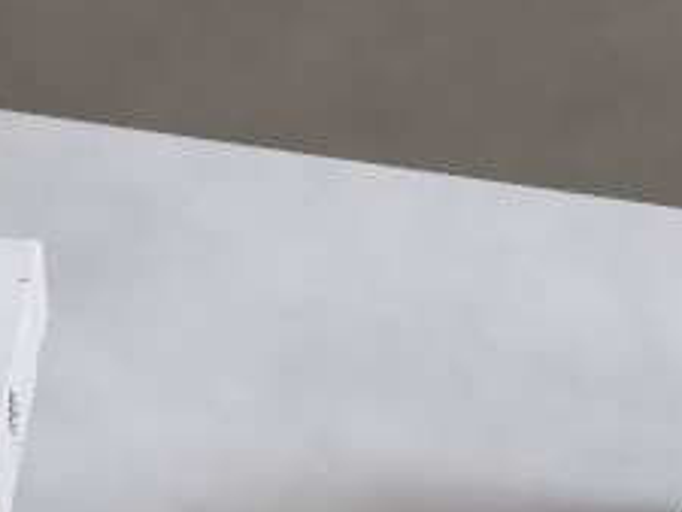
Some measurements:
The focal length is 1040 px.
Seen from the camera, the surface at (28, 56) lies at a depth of 64 cm.
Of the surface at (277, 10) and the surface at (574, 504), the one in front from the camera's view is the surface at (574, 504).
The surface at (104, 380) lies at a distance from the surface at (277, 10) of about 37 cm.
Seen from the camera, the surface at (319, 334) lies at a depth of 32 cm.
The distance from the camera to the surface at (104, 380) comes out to 29 cm.
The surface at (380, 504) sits 28 cm from the camera.
